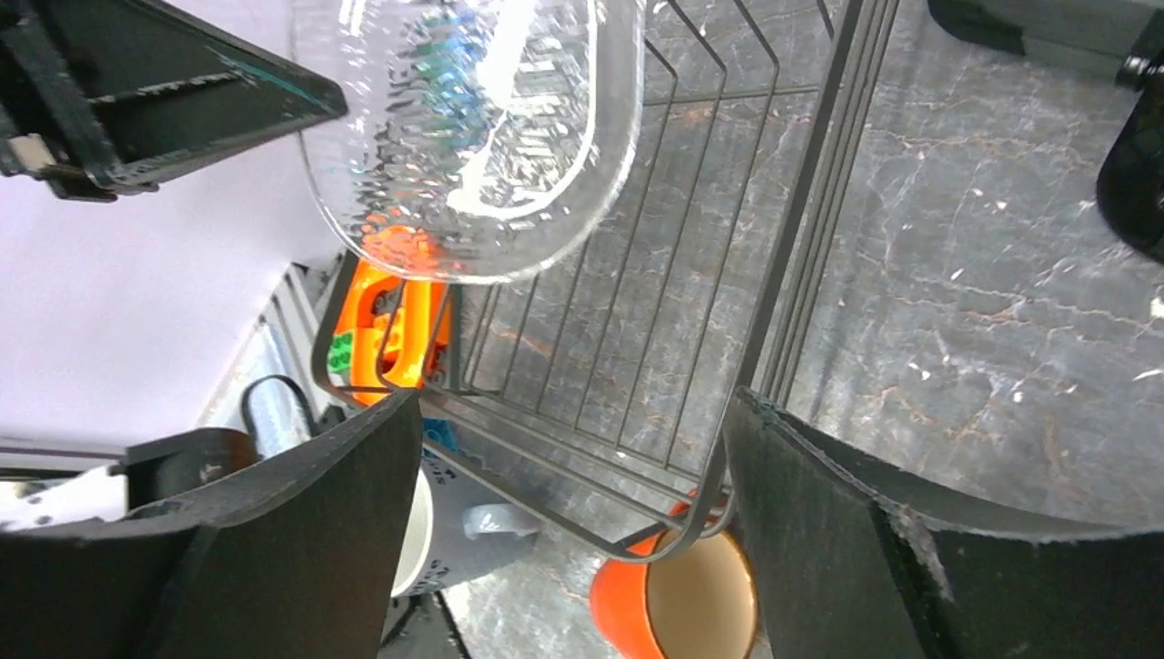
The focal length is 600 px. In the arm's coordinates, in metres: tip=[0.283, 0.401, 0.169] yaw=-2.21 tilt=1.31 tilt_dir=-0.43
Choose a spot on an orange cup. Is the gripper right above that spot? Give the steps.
Orange cup: at (673, 604)
Going straight down, the gripper lands at: (786, 463)
Offset right in the picture: about -0.036 m
Offset up in the picture: about -0.058 m
Picture right, in the arm's axes = (cos(yaw), sin(yaw)) = (cos(-2.21), sin(-2.21)) = (-0.597, -0.803)
Picture up, in the arm's axes = (-sin(yaw), cos(yaw)) = (0.803, -0.597)
Move = offset right * picture right + offset up * picture up = -0.036 * (-0.597, -0.803) + (-0.058) * (0.803, -0.597) = (-0.025, 0.064) m
Target = tip + move = (0.283, 0.401) + (-0.025, 0.064) = (0.258, 0.465) m
Distance to move = sqrt((-0.025)^2 + 0.064^2) = 0.069 m
Lined up (within 0.02 m)? 0.069 >= 0.02, so no
